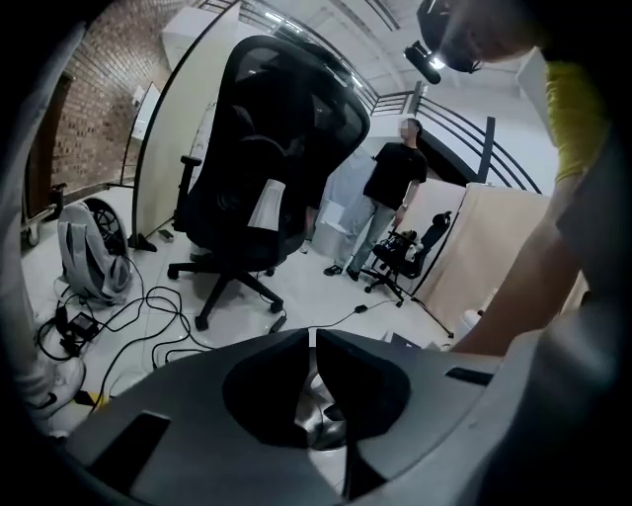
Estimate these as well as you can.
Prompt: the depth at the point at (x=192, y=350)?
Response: 0.4 meters

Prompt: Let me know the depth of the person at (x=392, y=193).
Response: 1.2 meters

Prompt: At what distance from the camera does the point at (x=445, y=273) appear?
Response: 1.5 meters

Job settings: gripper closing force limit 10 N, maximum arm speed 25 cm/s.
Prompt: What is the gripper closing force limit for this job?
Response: 10 N

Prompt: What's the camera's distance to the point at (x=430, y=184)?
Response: 1.8 meters

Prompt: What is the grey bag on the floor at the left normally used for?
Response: Carrying belongings on your back

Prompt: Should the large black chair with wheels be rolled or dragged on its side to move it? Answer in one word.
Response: Rolled

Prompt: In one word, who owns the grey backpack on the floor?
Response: Unknown

